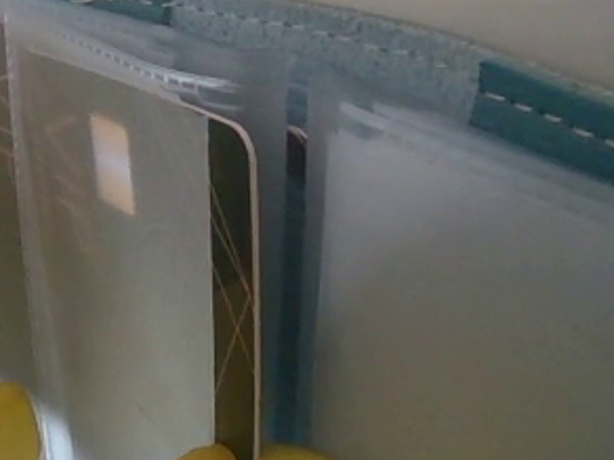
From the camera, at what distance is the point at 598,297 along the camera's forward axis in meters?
0.075

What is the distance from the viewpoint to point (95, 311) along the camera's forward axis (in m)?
0.118

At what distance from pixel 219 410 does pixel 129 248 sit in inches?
0.93

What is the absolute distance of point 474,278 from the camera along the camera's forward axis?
81 millimetres

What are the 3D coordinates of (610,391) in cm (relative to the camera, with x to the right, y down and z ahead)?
(2.6, 1.4, 7.6)

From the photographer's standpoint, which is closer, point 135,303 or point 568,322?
point 568,322

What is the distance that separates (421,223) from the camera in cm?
8.3

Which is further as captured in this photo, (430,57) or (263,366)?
(263,366)

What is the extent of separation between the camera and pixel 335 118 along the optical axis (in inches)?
3.34

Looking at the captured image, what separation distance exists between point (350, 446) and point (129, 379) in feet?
0.119

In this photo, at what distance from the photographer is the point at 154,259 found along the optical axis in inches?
4.06

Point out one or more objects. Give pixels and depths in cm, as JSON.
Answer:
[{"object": "slate-blue card holder", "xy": [610, 150], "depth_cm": 7.2}]

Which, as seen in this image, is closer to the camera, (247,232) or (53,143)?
(247,232)

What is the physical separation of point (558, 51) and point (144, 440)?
7.8 centimetres

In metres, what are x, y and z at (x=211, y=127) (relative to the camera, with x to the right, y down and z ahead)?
(-0.010, -0.011, 0.087)

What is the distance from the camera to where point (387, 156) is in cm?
8.3

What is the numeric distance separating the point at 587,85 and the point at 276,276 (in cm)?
3.9

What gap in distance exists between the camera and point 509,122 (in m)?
0.076
